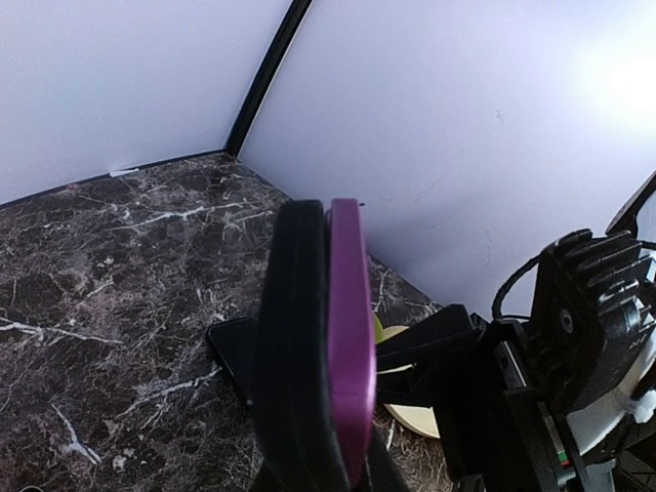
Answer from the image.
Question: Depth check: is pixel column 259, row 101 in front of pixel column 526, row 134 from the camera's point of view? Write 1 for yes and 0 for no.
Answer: 0

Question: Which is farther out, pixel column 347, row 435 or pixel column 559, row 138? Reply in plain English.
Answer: Pixel column 559, row 138 is the farther one.

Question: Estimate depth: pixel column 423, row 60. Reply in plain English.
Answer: Approximately 635 mm.

